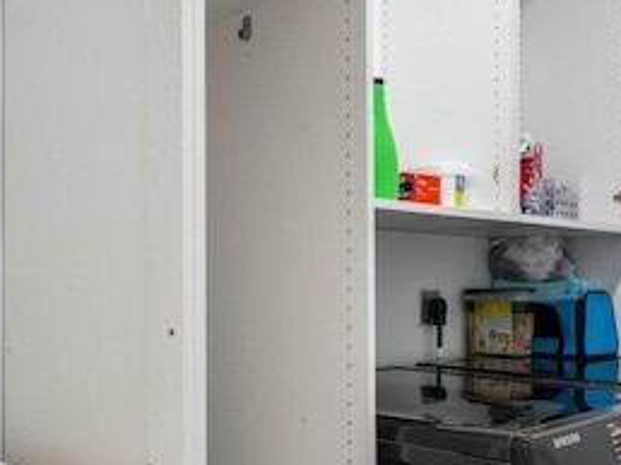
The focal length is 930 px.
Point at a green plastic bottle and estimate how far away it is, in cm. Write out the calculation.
Pixel: (383, 148)
Edges: (379, 78), (388, 198)
Size in pixels = sqrt((388 - 379)^2 + (198 - 78)^2) = 120 px
Physical size: about 24.2 cm
Depth = focal length * physical size / size in pixels = 930 * 24.2 / 120 = 187.6 cm
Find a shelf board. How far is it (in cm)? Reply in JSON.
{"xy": [485, 222], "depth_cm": 210.7}
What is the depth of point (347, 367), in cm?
152.6
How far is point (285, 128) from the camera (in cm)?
162.2
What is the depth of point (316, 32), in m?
1.565
